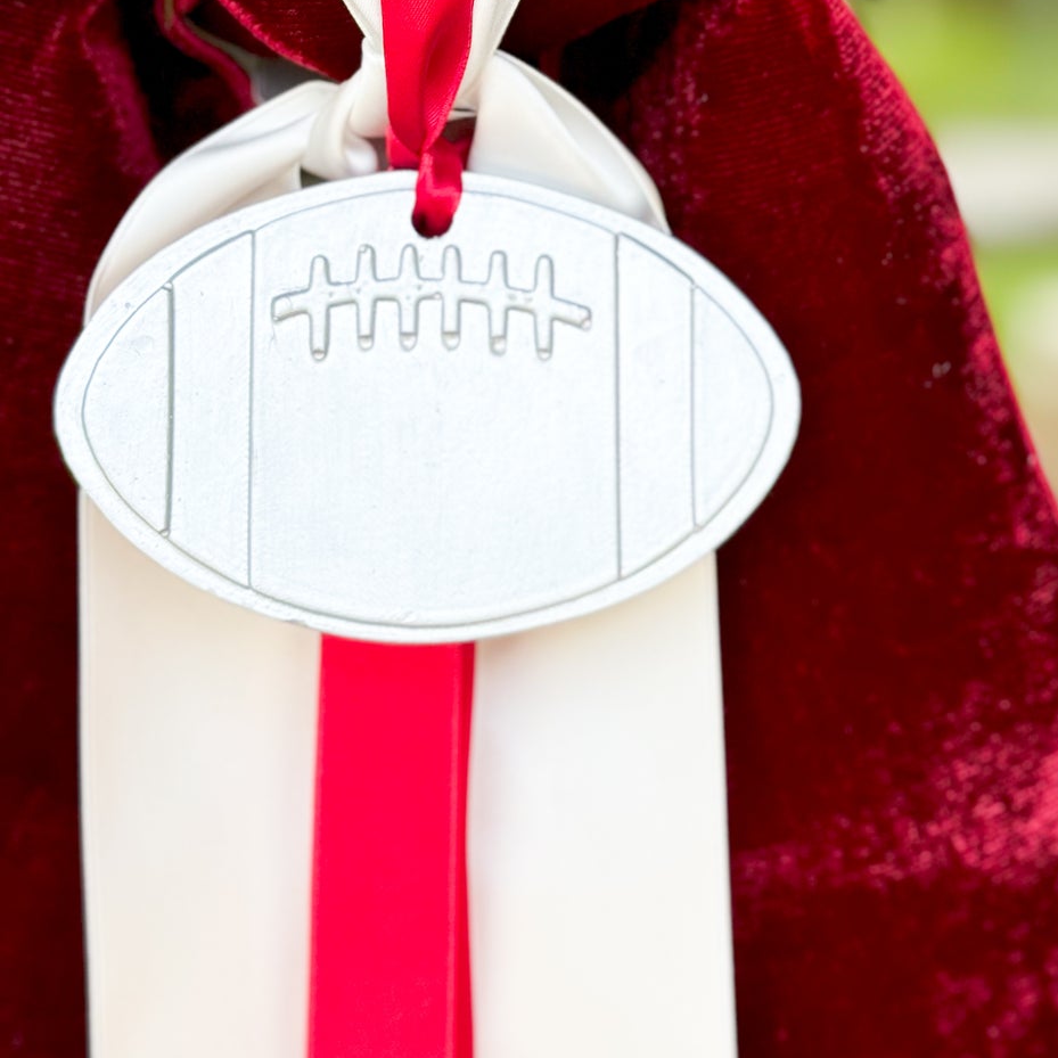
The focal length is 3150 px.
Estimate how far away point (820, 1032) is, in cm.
47.1
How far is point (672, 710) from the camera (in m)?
0.452
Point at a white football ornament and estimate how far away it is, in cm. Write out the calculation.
Location: (426, 409)
Opposite edges: (58, 409), (795, 409)
Span in the image = 795 - 58 = 737 px
Real span ~ 10.0 cm
Distance = focal length * real span / span in the image = 3150 * 10.0 / 737 = 42.7 cm
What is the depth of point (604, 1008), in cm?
45.1
